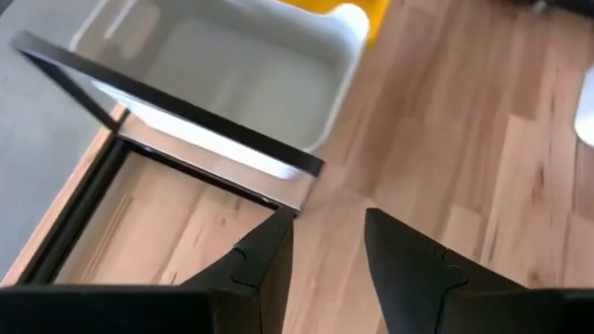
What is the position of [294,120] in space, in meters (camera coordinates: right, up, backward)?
(-0.003, 0.049, -0.335)

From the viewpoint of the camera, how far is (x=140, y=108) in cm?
26.7

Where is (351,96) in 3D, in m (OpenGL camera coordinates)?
(0.068, 0.088, -0.398)

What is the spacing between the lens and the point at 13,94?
50.49 inches

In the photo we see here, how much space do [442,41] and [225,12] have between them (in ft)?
0.957

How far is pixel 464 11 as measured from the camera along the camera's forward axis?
0.447 meters

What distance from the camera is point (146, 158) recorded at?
0.362 m

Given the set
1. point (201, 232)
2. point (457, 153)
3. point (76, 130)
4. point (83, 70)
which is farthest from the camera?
point (76, 130)

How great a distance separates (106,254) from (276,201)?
7.31 inches

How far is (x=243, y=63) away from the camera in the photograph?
13.31 inches

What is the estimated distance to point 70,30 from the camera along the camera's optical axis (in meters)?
1.393

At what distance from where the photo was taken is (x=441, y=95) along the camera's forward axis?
404 mm

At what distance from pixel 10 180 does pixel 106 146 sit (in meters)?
1.180

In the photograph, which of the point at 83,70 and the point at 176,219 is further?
the point at 176,219

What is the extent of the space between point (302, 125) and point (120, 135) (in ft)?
0.603

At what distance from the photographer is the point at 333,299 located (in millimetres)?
327

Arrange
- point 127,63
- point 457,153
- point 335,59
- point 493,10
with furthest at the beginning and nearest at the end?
point 493,10
point 457,153
point 335,59
point 127,63

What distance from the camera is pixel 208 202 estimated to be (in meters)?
0.351

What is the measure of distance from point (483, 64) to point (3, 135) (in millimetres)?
1581

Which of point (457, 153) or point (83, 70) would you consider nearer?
point (83, 70)

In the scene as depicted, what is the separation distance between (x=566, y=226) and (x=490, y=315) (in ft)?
1.400

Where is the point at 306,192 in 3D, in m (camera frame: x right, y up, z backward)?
(0.010, -0.025, -0.312)

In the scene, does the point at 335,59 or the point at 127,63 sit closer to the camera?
the point at 127,63
